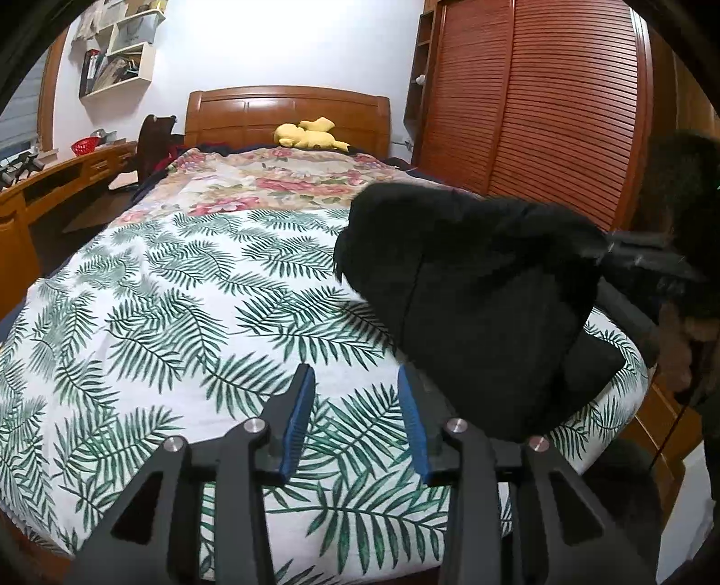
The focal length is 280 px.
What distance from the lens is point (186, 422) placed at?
0.18m

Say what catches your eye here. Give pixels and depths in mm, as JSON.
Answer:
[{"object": "louvred wooden wardrobe", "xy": [533, 112], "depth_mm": 811}, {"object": "floral quilt", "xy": [288, 181], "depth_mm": 1069}, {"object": "leaf-print sheet", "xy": [180, 317], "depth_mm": 291}, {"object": "hanging black garment", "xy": [474, 307], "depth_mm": 215}]

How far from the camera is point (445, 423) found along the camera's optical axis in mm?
76

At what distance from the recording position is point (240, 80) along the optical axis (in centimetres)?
139.7

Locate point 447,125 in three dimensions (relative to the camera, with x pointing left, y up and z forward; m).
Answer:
(-0.523, 1.000, 1.396)

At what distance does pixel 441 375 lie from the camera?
0.746 ft

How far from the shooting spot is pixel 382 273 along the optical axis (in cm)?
27.3

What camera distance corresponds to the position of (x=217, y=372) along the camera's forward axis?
23.4 centimetres

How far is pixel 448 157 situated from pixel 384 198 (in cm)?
146.5

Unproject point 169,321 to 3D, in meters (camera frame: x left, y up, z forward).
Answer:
(0.232, -0.034, 0.282)

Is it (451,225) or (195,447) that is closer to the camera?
(195,447)

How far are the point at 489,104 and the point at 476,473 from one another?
59.57 inches

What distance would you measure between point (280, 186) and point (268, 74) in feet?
4.21

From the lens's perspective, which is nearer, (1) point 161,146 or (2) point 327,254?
(2) point 327,254

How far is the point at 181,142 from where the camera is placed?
1.39 meters

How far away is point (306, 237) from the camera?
57.3 centimetres

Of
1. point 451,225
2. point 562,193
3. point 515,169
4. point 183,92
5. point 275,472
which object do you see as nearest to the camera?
point 275,472

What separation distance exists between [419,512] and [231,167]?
4.862ft
